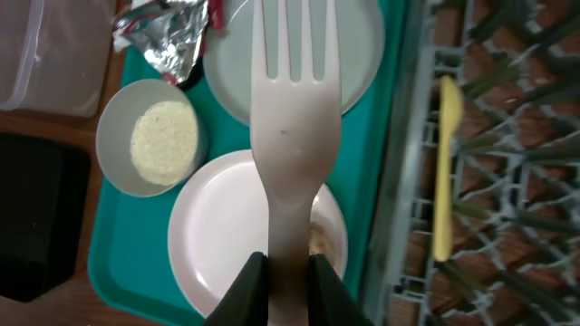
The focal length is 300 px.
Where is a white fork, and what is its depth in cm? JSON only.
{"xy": [294, 110], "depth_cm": 9.4}
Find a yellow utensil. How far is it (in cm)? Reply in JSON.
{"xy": [451, 95], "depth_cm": 24.6}
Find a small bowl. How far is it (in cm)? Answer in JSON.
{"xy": [148, 91], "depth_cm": 31.3}
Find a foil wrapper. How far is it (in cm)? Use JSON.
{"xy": [164, 25], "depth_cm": 30.3}
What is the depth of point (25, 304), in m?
0.376
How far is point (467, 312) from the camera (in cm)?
25.6
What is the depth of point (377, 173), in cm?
27.9
